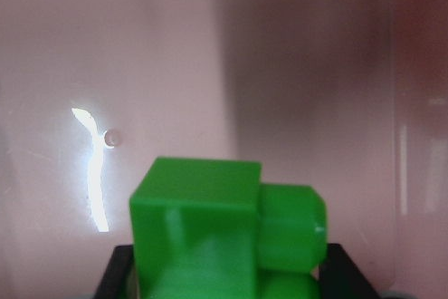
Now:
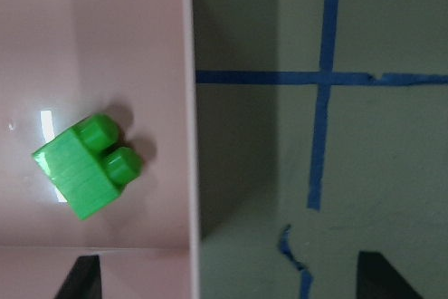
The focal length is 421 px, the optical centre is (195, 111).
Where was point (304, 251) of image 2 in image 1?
out of view
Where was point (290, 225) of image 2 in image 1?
out of view
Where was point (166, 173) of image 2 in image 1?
[351, 187]
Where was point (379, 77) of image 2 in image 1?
out of view
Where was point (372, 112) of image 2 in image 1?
out of view
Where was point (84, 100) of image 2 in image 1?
[227, 92]
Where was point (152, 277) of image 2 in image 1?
out of view
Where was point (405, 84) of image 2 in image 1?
out of view
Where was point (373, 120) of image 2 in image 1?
out of view
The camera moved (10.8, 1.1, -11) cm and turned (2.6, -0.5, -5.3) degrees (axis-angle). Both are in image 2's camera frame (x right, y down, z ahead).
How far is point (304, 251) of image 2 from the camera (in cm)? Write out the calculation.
Same point in image 1: out of view, so can't triangulate
Depth by eye ≈ 34.4 cm
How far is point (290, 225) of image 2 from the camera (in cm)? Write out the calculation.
Same point in image 1: out of view, so can't triangulate
Depth by eye ≈ 34.0 cm
